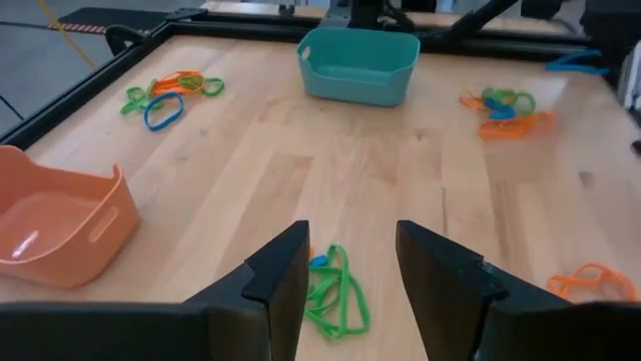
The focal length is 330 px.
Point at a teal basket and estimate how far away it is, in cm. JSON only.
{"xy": [357, 61], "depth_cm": 47.7}
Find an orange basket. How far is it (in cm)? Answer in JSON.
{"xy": [70, 220], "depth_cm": 30.8}
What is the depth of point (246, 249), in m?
0.29
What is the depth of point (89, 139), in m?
0.40
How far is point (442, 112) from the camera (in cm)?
41.8
